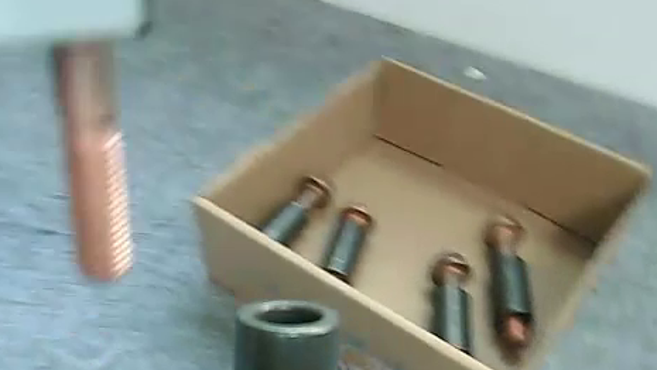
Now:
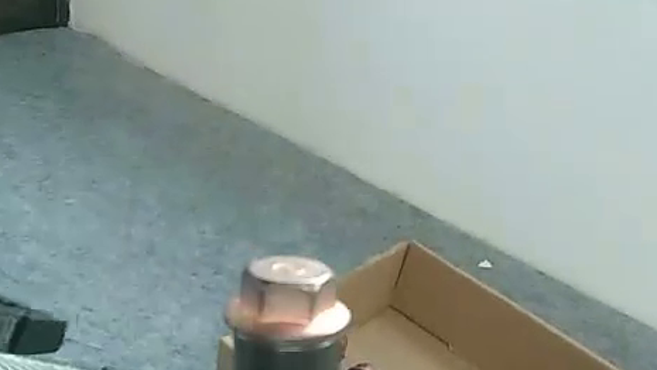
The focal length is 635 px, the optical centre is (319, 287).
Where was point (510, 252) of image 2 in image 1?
[503, 55]
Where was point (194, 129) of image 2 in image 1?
out of view
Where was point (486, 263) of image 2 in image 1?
[476, 72]
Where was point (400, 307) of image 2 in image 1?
[385, 135]
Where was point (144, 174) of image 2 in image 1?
hidden
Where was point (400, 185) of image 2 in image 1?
[373, 1]
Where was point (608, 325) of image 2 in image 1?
[617, 116]
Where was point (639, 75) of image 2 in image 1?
out of view
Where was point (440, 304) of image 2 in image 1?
[429, 125]
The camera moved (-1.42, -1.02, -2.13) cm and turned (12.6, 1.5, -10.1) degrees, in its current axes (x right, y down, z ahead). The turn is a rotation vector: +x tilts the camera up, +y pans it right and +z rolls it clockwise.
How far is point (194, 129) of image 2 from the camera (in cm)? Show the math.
Same point in image 1: out of view, so can't triangulate
Estimated depth ≈ 57.9 cm
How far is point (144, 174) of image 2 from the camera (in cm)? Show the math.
Same point in image 1: hidden, so can't triangulate
Estimated depth ≈ 50.2 cm
